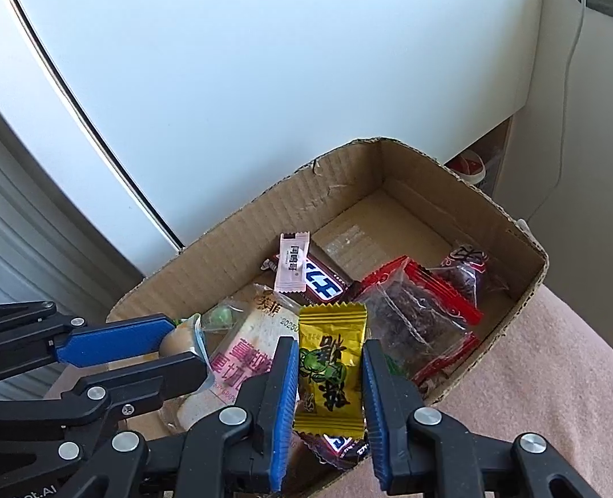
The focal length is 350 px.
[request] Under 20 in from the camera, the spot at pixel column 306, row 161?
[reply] yes
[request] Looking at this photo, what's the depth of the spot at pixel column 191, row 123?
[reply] roughly 9.3 in
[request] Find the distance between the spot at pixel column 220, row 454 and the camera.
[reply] roughly 2.5 in
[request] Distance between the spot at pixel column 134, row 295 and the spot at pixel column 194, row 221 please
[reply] roughly 3.6 in
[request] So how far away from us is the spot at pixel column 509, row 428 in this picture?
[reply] roughly 6.9 in
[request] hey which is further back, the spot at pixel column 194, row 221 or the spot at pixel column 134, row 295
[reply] the spot at pixel column 194, row 221
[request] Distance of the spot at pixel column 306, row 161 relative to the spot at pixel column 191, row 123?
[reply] roughly 4.9 in
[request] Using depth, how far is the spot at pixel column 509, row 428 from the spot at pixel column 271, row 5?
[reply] roughly 12.9 in
